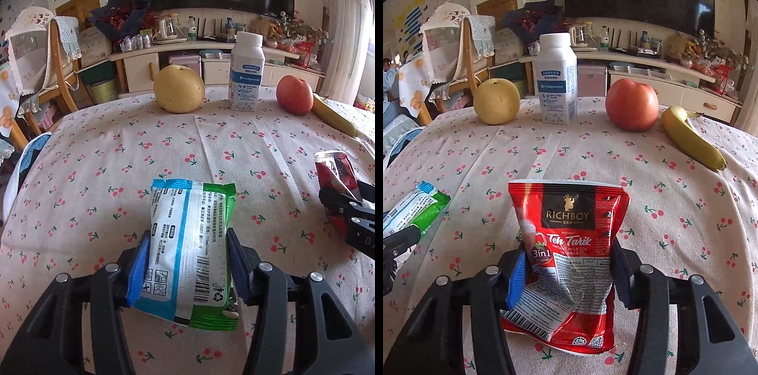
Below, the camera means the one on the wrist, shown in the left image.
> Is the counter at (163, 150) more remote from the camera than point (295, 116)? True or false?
false
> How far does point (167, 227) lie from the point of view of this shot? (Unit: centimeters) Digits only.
11.2
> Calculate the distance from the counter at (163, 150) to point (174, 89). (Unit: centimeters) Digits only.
9.6
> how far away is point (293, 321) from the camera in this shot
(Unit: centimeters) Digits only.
9.1
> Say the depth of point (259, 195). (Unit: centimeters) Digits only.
16.6
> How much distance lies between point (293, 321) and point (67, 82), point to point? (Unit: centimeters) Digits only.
152.4
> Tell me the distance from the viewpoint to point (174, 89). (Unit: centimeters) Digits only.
22.5
